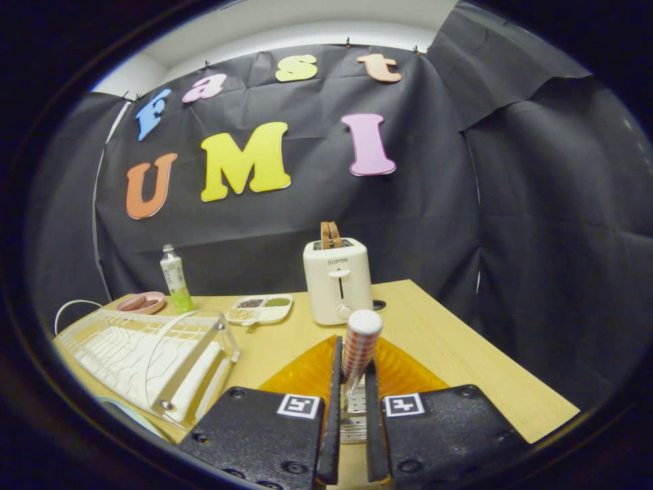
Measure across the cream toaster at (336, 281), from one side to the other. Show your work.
Real size ≈ 11.9 cm
Opposite edges: (306, 285), (370, 277)
Apparent size = √((370 − 306)² + (285 − 277)²) = 64 px
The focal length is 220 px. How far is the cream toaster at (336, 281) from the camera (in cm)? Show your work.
Depth = focal length × real size ÷ apparent size = 220 × 11.9 ÷ 64 = 40.9 cm
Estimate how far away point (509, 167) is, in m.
0.52
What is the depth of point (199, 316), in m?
0.46
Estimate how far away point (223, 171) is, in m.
0.64
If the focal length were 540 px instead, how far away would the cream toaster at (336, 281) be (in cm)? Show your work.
Depth = focal length × real size ÷ apparent size = 540 × 11.9 ÷ 64 = 100.4 cm
